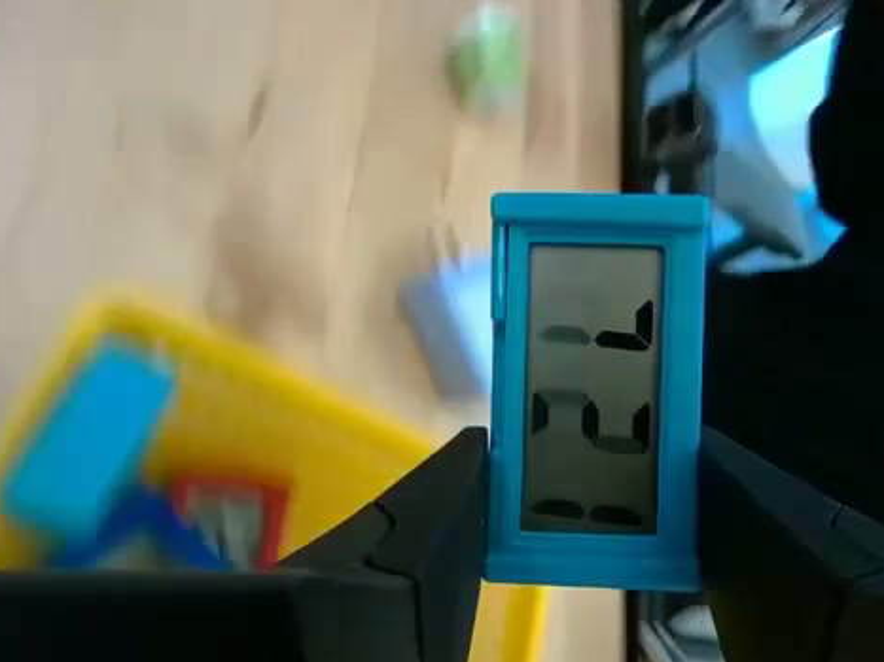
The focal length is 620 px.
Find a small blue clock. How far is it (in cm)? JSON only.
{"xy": [599, 254], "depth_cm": 9.9}
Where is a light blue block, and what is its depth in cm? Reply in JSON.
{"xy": [72, 473], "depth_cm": 12.7}
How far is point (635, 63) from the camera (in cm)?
46.8
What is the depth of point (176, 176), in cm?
20.3
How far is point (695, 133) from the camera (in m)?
0.421
